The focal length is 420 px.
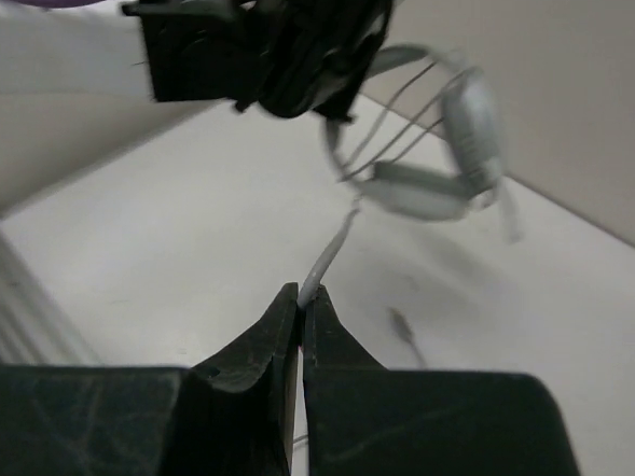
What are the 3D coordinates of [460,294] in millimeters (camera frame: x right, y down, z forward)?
(211, 83, 619)

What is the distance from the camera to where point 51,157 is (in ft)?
2.446

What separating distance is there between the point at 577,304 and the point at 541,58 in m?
0.364

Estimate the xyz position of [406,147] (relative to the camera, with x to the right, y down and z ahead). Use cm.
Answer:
(17.0, -17.3, 80.3)

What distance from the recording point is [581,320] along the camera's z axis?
0.604m

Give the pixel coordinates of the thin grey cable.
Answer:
(333, 248)

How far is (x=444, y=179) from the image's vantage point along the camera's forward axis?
0.443m

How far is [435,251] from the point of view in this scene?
0.663m

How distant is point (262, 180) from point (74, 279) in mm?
324

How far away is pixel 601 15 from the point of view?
527 millimetres

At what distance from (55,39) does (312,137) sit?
600 mm

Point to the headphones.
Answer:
(441, 167)

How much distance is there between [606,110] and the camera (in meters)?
0.587

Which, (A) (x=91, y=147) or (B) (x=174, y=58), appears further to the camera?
(A) (x=91, y=147)

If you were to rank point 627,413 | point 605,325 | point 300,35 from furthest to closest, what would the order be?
point 605,325
point 627,413
point 300,35

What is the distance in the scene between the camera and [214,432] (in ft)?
0.135

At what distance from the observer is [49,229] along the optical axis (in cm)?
64.4

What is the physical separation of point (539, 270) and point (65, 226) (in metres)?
0.738

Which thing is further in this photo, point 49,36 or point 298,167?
point 298,167
